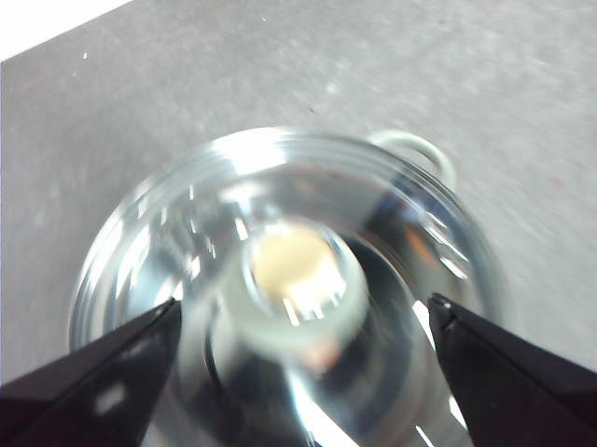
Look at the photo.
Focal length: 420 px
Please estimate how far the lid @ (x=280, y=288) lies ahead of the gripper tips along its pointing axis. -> 5 cm.
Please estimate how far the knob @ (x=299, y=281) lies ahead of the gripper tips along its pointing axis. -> 5 cm.
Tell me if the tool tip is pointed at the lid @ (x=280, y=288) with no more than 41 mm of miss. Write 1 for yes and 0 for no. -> 1
